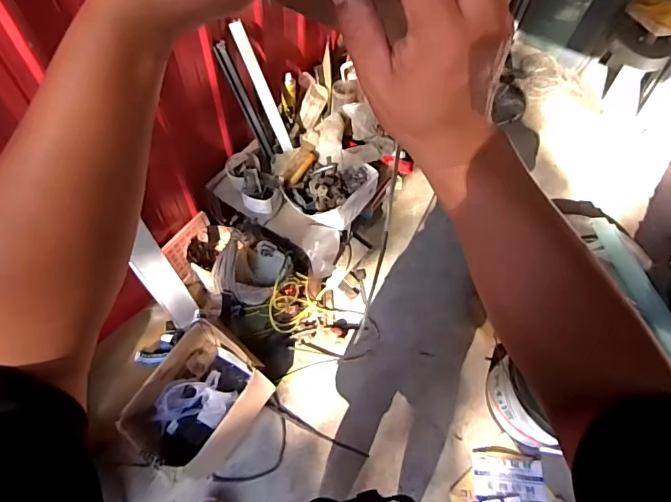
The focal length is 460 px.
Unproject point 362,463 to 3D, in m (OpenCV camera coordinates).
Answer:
(0.088, 0.715, 1.617)

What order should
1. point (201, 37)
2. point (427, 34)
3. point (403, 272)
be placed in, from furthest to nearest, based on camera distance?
point (403, 272) > point (201, 37) > point (427, 34)

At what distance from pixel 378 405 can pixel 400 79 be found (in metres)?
1.575

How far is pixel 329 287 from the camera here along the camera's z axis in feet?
6.042

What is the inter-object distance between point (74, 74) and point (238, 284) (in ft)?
4.652

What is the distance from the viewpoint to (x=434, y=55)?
0.826ft

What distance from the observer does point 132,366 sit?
1.748m

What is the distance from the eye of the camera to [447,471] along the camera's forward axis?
1.625 m

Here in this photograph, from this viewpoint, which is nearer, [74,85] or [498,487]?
[74,85]

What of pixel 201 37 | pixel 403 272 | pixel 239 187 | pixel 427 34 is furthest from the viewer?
pixel 403 272

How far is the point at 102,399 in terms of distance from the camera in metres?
1.633

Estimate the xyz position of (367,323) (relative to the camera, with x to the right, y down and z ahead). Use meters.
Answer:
(0.122, 0.276, 1.815)

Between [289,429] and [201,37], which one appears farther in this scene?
[289,429]

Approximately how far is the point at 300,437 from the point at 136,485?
0.541 m

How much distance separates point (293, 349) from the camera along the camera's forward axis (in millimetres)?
1749

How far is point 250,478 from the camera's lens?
1580 mm

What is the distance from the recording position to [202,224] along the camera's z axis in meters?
1.726

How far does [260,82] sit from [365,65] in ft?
4.165

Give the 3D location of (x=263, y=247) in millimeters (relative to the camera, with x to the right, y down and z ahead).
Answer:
(-272, -20, 1691)

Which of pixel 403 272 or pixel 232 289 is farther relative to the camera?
pixel 403 272

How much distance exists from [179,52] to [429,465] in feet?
5.080

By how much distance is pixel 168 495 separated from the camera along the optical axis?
1.522 meters

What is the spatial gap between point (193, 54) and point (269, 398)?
3.758ft
